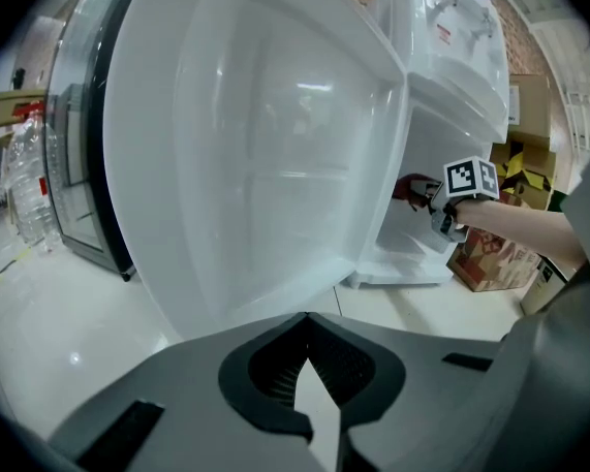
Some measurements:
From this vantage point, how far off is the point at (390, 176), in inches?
Roughly 8.1 in from the viewpoint.

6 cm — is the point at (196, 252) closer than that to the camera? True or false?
False

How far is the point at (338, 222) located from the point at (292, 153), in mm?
Looks like 134 mm.

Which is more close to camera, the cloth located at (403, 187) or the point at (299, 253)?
The point at (299, 253) is the nearer one.

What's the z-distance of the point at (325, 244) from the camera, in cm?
That's 23.7 cm.

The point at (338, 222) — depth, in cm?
Around 23.3 cm.

